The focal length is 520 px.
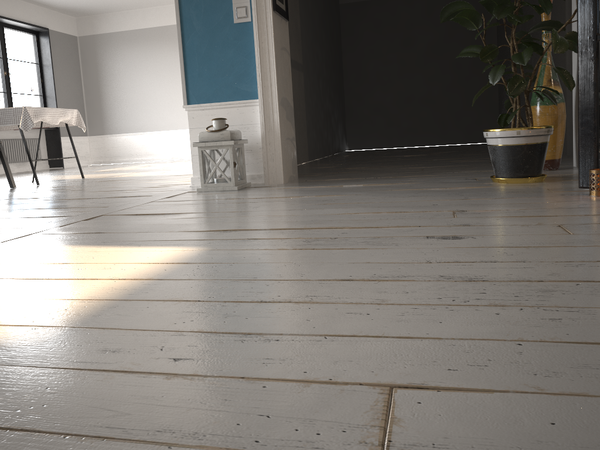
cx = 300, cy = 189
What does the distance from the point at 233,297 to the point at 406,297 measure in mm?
352

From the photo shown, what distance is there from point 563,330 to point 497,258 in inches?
18.3

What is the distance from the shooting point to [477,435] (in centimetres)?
55

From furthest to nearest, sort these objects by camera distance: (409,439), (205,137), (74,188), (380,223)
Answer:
(74,188)
(205,137)
(380,223)
(409,439)

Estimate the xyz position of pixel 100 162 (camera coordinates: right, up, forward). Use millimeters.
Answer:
(-4137, 571, 10748)

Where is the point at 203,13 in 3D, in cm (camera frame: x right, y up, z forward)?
(-68, 124, 363)

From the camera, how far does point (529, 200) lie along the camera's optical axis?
2.14m

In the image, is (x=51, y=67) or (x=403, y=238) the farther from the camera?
(x=51, y=67)

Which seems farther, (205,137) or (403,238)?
(205,137)

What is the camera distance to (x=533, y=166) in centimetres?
275

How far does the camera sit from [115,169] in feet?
26.2

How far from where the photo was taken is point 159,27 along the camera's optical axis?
33.2ft

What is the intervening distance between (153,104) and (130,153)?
1.13 meters

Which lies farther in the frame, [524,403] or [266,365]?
[266,365]

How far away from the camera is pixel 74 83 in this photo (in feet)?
34.2

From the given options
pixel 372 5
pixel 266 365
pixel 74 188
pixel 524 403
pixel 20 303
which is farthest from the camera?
pixel 372 5

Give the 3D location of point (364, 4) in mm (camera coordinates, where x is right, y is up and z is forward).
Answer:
(1135, 3276, 9172)

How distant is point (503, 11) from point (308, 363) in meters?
2.48

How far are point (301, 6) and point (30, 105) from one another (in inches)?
2067

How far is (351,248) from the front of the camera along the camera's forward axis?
146 cm

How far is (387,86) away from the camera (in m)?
9.24

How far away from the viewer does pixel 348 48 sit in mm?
9323

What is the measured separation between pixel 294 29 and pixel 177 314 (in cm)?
535
